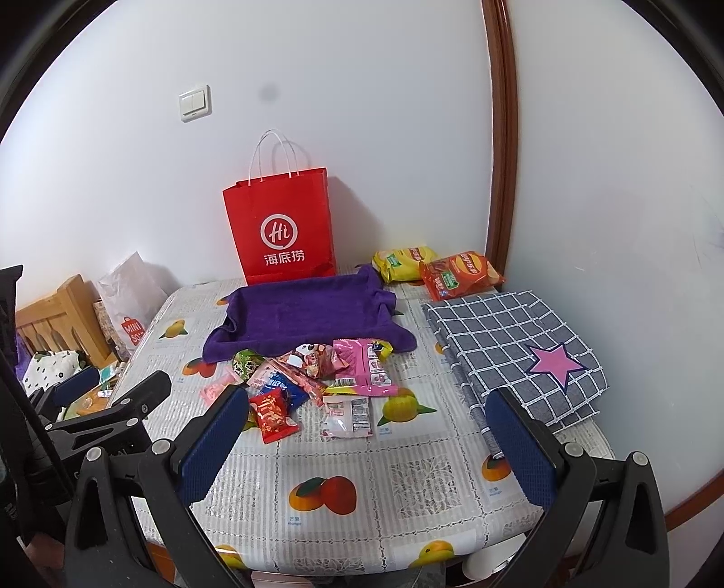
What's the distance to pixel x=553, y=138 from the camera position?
43.5 cm
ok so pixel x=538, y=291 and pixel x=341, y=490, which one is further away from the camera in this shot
pixel x=538, y=291
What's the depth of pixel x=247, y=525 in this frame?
23.5 cm
